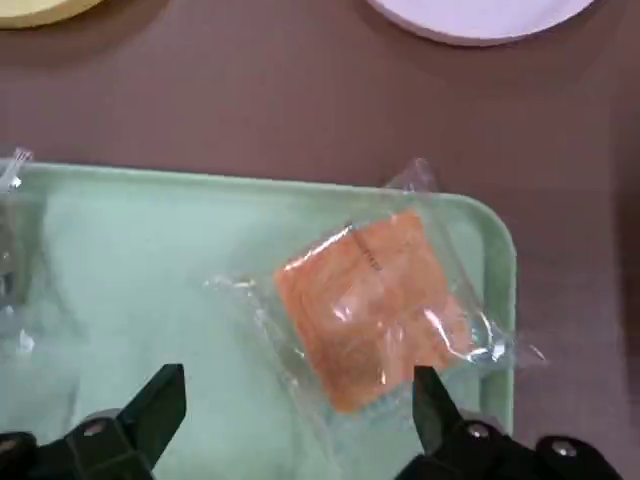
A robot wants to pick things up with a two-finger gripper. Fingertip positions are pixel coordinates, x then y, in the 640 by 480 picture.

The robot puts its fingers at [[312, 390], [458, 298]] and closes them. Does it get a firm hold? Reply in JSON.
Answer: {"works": true}

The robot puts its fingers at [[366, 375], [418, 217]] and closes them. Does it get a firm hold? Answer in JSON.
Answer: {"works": false, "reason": "finger_hits_object"}

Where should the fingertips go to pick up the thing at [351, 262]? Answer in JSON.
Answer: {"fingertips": [[327, 233], [408, 377]]}

